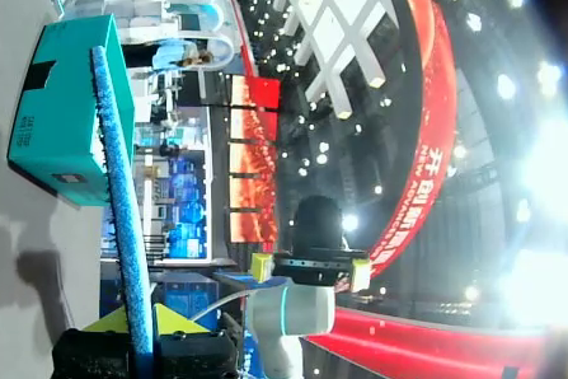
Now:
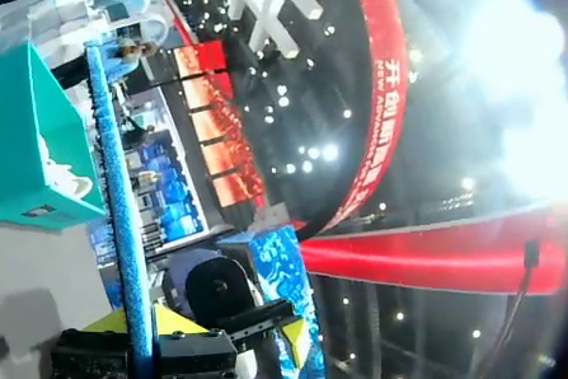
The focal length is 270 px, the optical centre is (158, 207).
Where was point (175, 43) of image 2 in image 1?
[236, 70]
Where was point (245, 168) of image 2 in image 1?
[265, 212]
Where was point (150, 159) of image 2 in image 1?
[178, 173]
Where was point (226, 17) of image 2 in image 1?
[292, 59]
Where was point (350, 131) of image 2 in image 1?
[375, 207]
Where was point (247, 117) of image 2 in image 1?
[282, 163]
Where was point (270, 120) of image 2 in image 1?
[303, 172]
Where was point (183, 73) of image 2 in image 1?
[235, 101]
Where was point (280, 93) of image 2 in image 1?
[321, 149]
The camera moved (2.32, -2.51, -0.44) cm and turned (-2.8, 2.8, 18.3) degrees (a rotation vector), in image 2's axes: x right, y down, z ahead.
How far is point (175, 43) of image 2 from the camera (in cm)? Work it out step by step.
In image 1: (236, 70)
Lens distortion: too large to triangulate
Depth ≈ 619.6 cm
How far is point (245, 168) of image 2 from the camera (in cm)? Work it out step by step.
In image 1: (265, 212)
Lens distortion: too large to triangulate
Depth ≈ 619.0 cm
